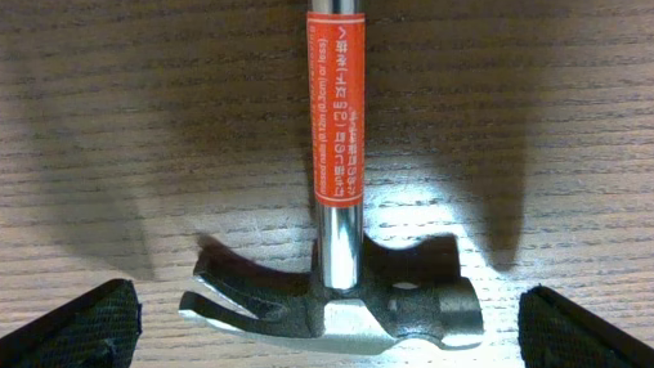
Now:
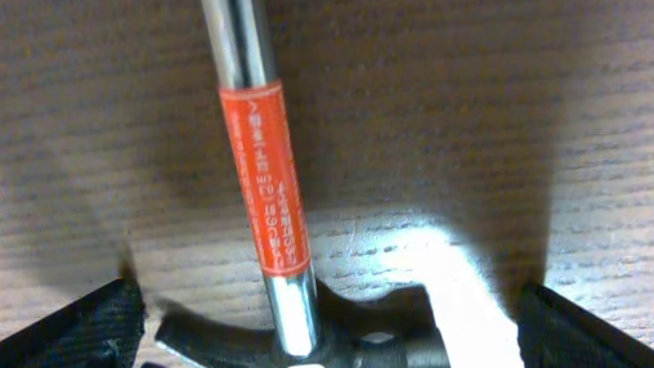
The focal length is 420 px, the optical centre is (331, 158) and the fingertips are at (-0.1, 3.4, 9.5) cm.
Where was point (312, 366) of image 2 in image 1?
[352, 300]
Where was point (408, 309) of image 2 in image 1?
[434, 261]
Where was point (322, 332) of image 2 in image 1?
[362, 269]
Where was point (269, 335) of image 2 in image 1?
[301, 278]
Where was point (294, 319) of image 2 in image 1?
[342, 251]
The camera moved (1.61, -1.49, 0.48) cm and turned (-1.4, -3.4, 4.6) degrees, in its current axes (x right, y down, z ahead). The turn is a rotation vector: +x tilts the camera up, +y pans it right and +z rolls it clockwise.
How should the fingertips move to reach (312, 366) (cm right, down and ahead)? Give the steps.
In image 1: (352, 300)
Lens distortion: small
Without the rotation = (352, 300) rotated by (1.4, 3.4, -4.6) degrees = (388, 286)
Parallax in y = 286 - 366 = -80 px
Pixels from centre = 286 - 158 = 128 px
Depth = (focal length · move down - pixels from centre · move ahead) / parallax = (420 · (-1.49) - 128 · 0.48) / (-80) = (-625.8 - 61.44) / (-80) = -687.24 / (-80) = 8.6 cm
Right of the camera = (x - centre x) · depth / focal length = (312 - 331) · 8.6 / 420 = -0.4 cm
Down from the camera = (y - centre y) · depth / focal length = (366 - 158) · 8.6 / 420 = 4.3 cm
Offset = (right, down, depth) - fingertips = (-0.4, 4.3, 8.6) - (-0.1, 3.4, 9.5) = (-0.3, 0.9, -0.9) cm
Would the fingertips close on that exact spot? yes
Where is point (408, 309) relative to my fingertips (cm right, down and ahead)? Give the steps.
In image 1: (434, 261)
Lens distortion: small
Without the rotation = (434, 261) rotated by (1.4, 3.4, -4.6) degrees = (468, 242)
Parallax in y = 242 - 309 = -67 px
Pixels from centre = 242 - 158 = 84 px
Depth = (focal length · move down - pixels from centre · move ahead) / parallax = (420 · (-1.49) - 84 · 0.48) / (-67) = (-625.8 - 40.32) / (-67) = -666.12 / (-67) = 9.9 cm
Right of the camera = (x - centre x) · depth / focal length = (408 - 331) · 9.9 / 420 = 1.8 cm
Down from the camera = (y - centre y) · depth / focal length = (309 - 158) · 9.9 / 420 = 3.6 cm
Offset = (right, down, depth) - fingertips = (1.8, 3.6, 9.9) - (-0.1, 3.4, 9.5) = (1.9, 0.2, 0.4) cm
Would the fingertips close on that exact spot? yes
